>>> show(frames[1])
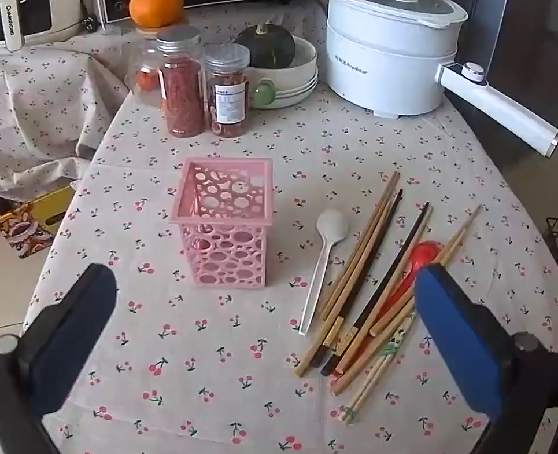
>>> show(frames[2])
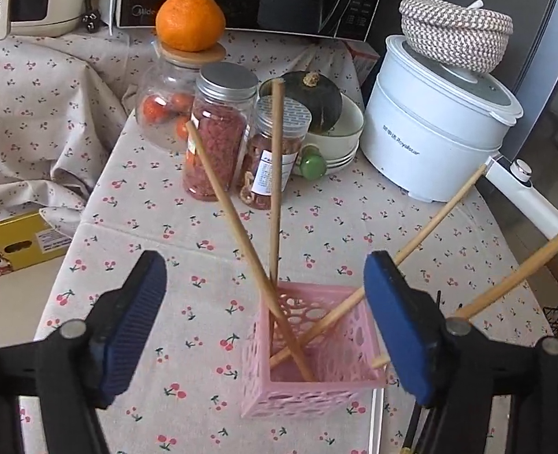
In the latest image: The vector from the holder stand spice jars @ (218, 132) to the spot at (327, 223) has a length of 173 millimeters.
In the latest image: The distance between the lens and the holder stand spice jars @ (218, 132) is 329 millimeters.
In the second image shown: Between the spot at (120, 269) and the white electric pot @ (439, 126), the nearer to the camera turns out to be the spot at (120, 269).
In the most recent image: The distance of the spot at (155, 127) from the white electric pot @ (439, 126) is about 365 millimeters.
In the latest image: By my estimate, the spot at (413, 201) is 497 millimeters from the camera.
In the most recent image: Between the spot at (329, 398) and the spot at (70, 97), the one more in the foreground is the spot at (329, 398).
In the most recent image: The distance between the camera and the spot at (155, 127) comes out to 423 millimeters.
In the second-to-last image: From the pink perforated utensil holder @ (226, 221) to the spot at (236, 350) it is 116 millimeters.
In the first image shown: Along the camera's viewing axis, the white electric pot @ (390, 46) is 428 millimeters out.
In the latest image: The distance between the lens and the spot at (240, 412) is 255 millimeters.
